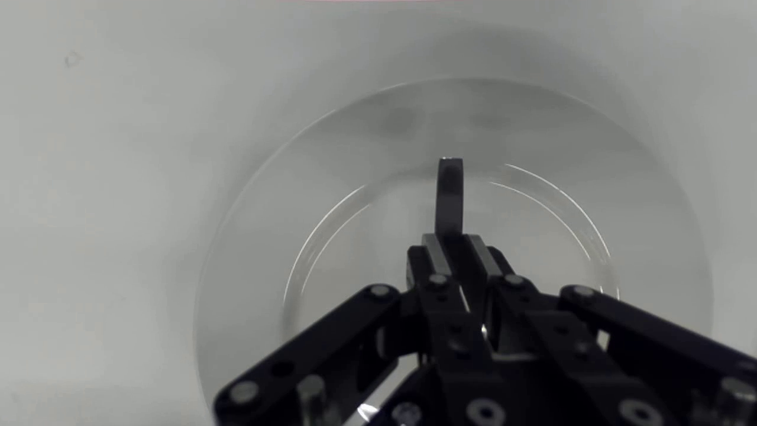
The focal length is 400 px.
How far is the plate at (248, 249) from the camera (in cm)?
19.1
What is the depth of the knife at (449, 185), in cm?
17.2
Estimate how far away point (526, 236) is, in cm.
21.2
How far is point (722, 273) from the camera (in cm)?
23.1
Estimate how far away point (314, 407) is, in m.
0.084
